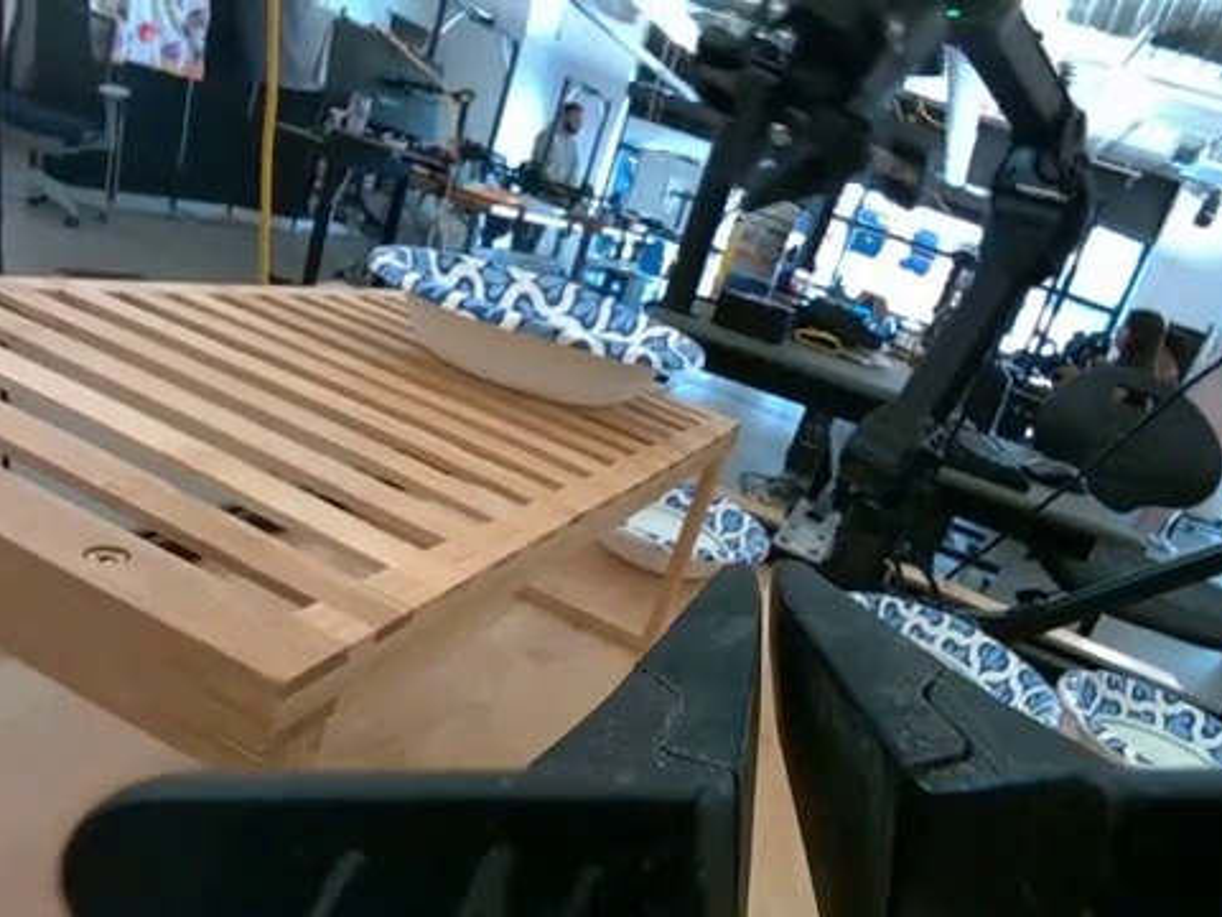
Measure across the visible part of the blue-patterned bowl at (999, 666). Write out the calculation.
Actual span: about 15.9 cm
Opposite edges: (886, 593), (1059, 709)
Span in pixels = sqrt((1059 - 886)^2 + (709 - 593)^2) = 208 px
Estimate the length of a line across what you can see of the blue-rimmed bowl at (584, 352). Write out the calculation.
Actual span: about 14.4 cm
Opposite edges: (383, 281), (661, 373)
Span in pixels = sqrt((661 - 383)^2 + (373 - 281)^2) = 293 px
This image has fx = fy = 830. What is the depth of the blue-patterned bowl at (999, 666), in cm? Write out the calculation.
Depth = focal length * actual span / span in pixels = 830 * 15.9 / 208 = 63.4 cm
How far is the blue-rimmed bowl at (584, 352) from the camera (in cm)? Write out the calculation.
Depth = focal length * actual span / span in pixels = 830 * 14.4 / 293 = 40.8 cm
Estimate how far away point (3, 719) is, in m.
0.34
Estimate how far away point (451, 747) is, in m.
0.41
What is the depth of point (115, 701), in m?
0.17
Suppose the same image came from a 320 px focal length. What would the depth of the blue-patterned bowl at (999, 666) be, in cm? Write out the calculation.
Depth = focal length * actual span / span in pixels = 320 * 15.9 / 208 = 24.5 cm
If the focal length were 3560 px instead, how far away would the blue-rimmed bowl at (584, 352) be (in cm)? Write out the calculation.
Depth = focal length * actual span / span in pixels = 3560 * 14.4 / 293 = 175.0 cm
